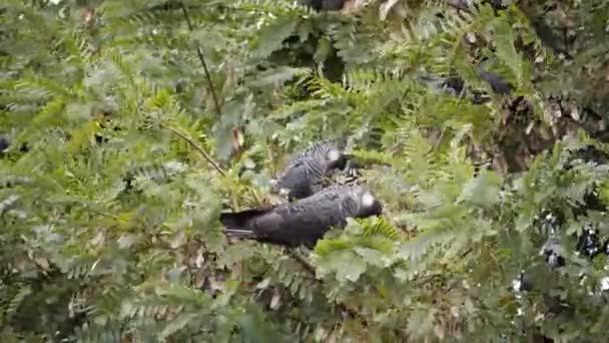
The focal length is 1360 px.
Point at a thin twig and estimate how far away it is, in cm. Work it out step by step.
Location: (196, 147)
Opposite edges: (161, 124), (225, 174)
Span in the image = sqrt((225 - 161)^2 + (174 - 124)^2) = 81 px
True span: about 27.0 cm
Depth = focal length * true span / span in the image = 1360 * 27.0 / 81 = 453.3 cm
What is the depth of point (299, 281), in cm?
439.8
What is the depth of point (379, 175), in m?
4.376
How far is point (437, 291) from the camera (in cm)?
418.8
